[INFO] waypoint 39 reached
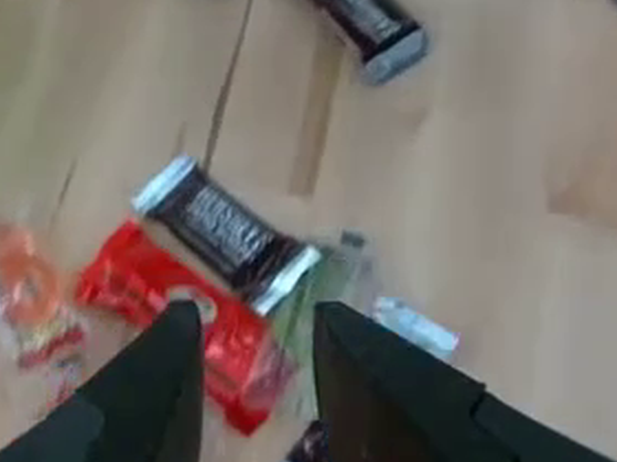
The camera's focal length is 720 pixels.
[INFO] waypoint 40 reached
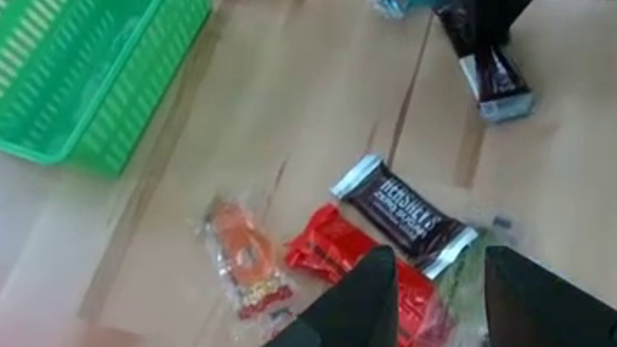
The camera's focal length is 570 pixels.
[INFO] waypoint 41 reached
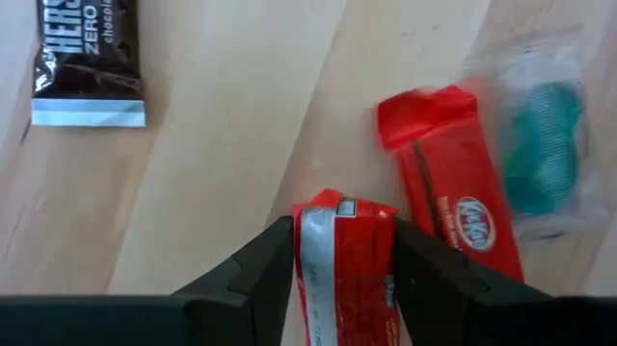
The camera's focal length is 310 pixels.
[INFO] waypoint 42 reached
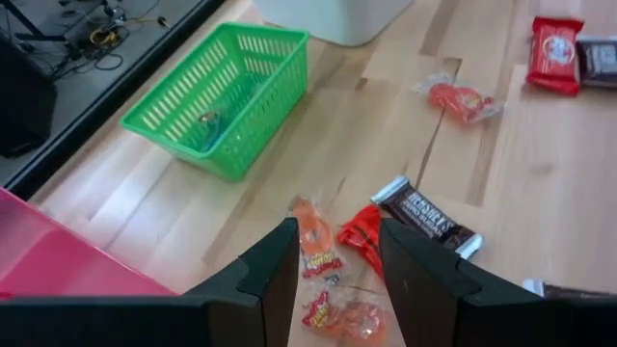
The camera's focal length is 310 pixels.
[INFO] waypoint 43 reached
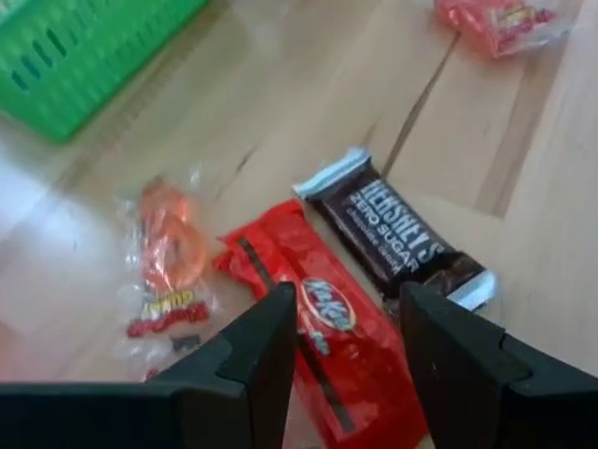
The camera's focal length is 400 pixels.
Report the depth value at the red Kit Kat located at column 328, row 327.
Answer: 115 mm
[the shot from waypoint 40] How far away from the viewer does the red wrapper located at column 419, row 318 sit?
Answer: 251 mm
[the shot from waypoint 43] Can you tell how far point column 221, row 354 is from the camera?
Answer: 66 mm
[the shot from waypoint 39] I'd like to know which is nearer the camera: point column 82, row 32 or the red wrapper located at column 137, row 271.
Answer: the red wrapper located at column 137, row 271
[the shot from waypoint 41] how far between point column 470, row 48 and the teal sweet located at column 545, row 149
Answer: 42 mm
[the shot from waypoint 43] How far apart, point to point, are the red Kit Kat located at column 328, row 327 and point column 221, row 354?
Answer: 53 mm
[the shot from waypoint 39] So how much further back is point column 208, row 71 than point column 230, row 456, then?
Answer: 52 mm
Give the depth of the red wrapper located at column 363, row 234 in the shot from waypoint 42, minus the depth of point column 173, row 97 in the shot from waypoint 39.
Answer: -96 mm
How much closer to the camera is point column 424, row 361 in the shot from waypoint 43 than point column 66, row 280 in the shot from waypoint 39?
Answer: 182 mm
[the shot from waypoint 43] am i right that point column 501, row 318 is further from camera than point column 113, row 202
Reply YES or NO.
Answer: NO
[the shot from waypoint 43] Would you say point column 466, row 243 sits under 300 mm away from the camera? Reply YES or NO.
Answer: YES
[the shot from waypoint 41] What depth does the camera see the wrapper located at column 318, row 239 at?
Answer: 90 mm
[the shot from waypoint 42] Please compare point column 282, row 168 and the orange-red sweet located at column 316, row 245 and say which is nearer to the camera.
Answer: the orange-red sweet located at column 316, row 245
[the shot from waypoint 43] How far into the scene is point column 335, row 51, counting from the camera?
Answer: 189 mm
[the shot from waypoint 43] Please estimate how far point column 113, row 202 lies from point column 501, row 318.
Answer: 150 mm
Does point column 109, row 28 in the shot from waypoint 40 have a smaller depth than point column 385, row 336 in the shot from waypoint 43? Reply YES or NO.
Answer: NO
